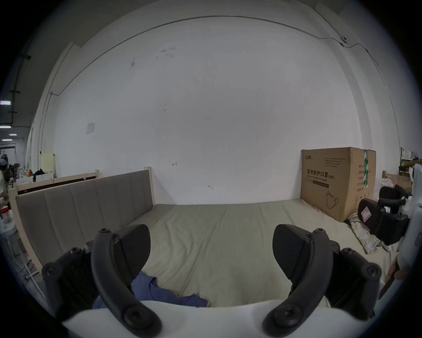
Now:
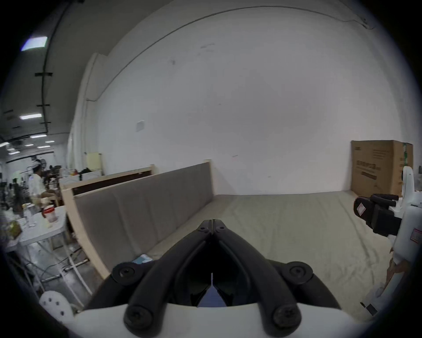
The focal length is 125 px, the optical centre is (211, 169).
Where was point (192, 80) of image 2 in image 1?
[143, 84]
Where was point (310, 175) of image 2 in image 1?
[253, 185]
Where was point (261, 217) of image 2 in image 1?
[193, 229]
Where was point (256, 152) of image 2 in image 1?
[195, 160]
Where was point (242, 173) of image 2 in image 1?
[181, 182]
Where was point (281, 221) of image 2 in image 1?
[212, 234]
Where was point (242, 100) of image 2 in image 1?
[186, 106]
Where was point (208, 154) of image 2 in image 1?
[149, 161]
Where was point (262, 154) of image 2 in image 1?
[201, 162]
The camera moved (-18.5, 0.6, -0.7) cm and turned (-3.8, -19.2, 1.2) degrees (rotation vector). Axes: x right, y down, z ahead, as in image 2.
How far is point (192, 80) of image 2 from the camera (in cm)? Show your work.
In image 1: (143, 84)
Lens distortion: too large to triangulate
Estimated depth: about 122.4 cm
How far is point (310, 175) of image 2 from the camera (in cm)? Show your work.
In image 1: (253, 185)
Lens distortion: too large to triangulate
Estimated depth: about 91.9 cm
